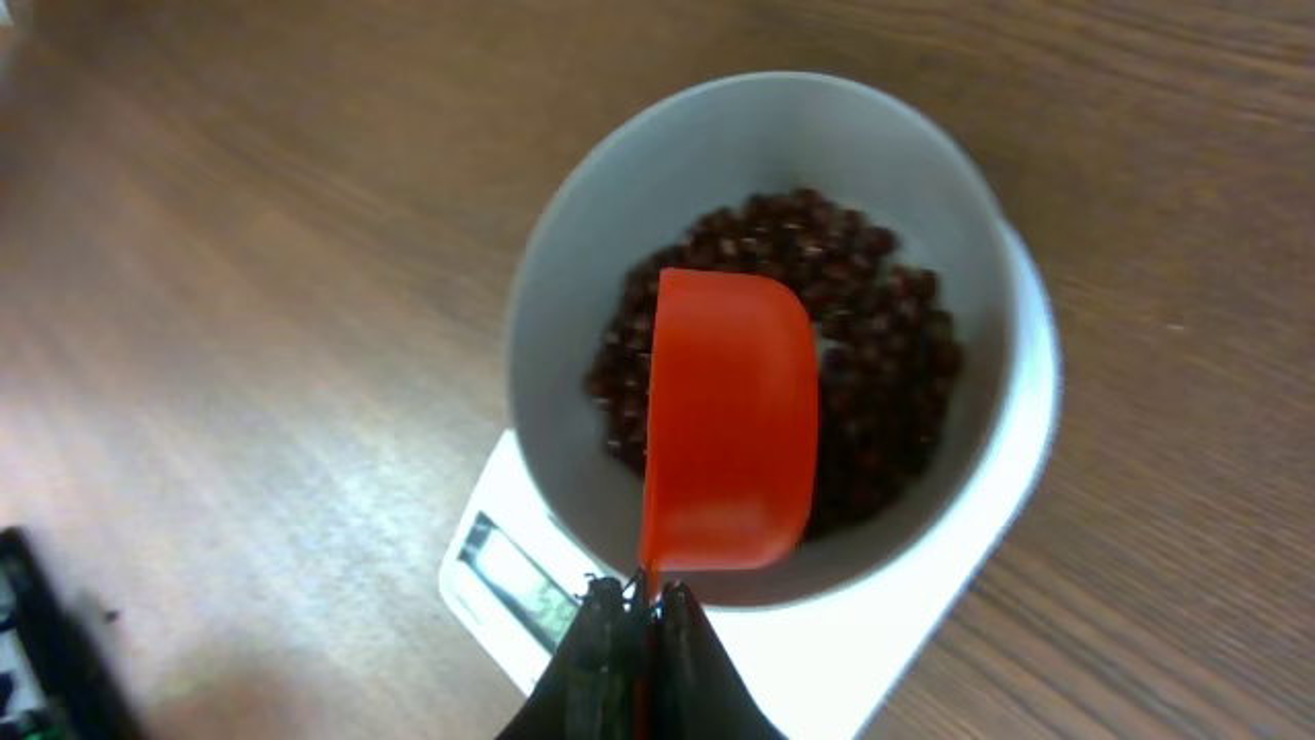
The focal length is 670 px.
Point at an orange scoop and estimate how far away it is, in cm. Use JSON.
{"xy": [732, 387], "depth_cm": 10.8}
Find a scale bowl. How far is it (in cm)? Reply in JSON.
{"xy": [769, 132], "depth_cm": 16.6}
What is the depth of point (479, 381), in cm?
29.3
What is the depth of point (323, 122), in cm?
37.8
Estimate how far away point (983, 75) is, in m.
0.212
